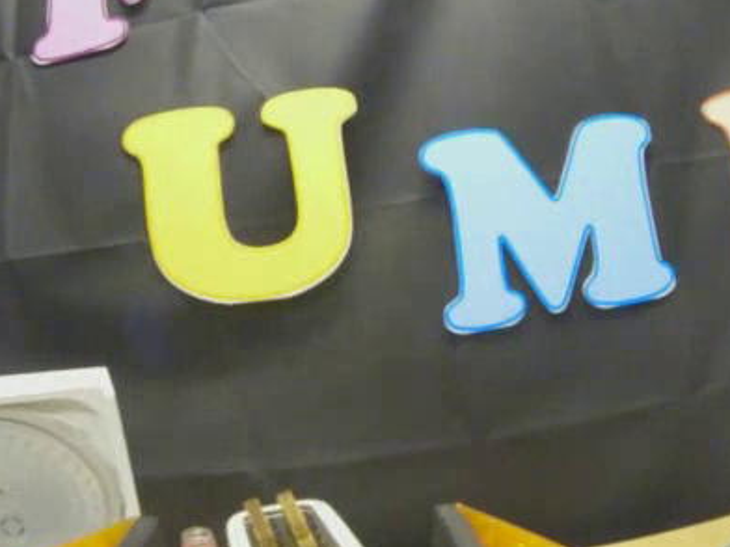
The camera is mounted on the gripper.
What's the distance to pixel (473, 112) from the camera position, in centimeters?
85.3 centimeters

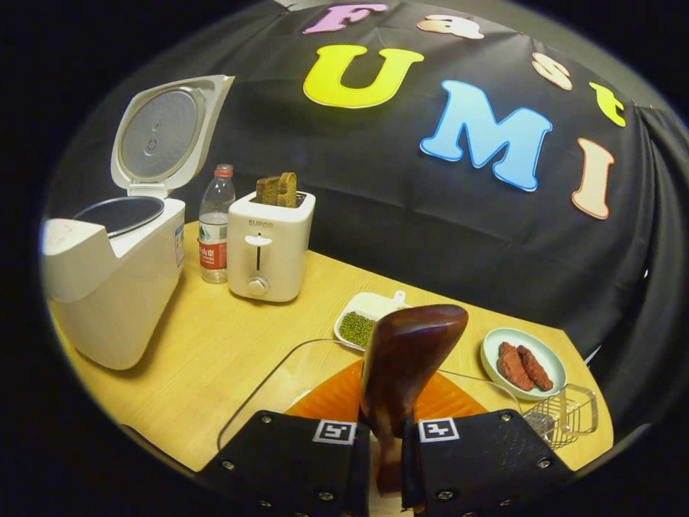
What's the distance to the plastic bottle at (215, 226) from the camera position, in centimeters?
32.0 centimeters

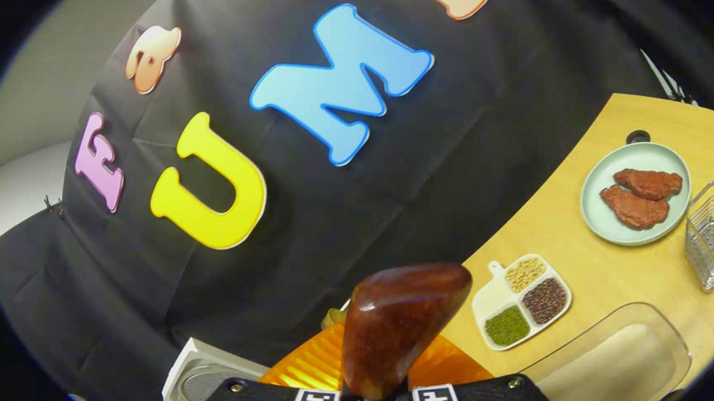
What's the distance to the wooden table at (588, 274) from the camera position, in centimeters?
26.9 centimeters

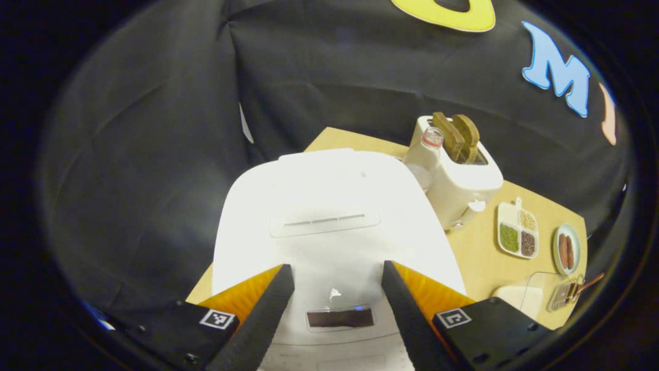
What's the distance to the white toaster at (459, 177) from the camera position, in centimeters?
24.0 centimeters

